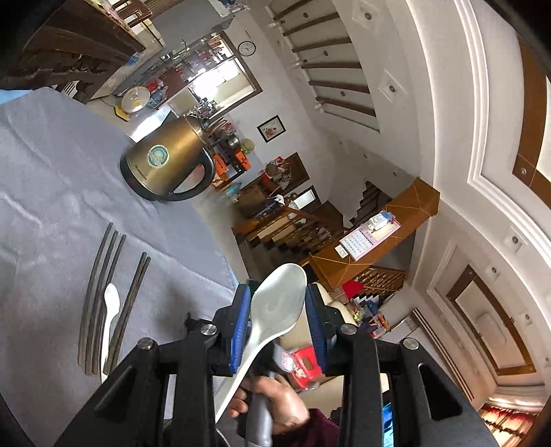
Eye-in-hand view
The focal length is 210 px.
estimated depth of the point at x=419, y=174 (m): 2.32
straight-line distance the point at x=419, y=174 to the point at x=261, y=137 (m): 3.53
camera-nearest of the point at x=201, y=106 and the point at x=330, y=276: point at x=330, y=276
